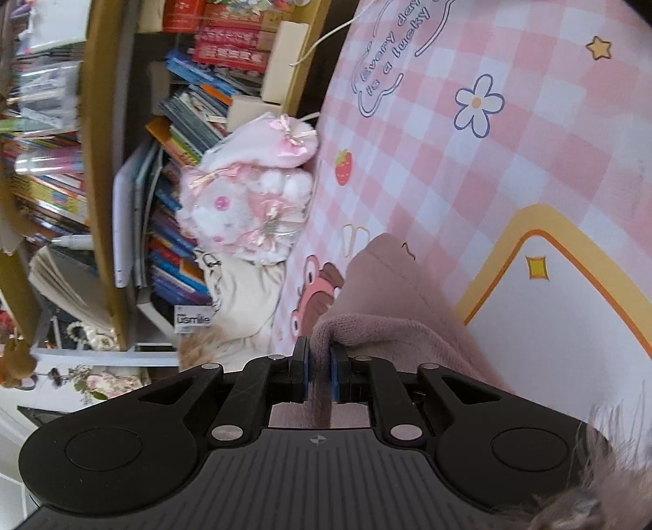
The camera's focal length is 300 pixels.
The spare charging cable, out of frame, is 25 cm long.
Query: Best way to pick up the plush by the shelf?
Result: Grip its soft body gently, avoid the bows
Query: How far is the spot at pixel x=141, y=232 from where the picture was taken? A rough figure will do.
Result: 46 centimetres
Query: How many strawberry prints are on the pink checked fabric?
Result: There is one strawberry print.
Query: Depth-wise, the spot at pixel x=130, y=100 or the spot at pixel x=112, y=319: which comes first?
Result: the spot at pixel x=130, y=100
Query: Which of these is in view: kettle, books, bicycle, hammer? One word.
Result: Books
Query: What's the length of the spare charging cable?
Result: The spare charging cable is 25 cm long.
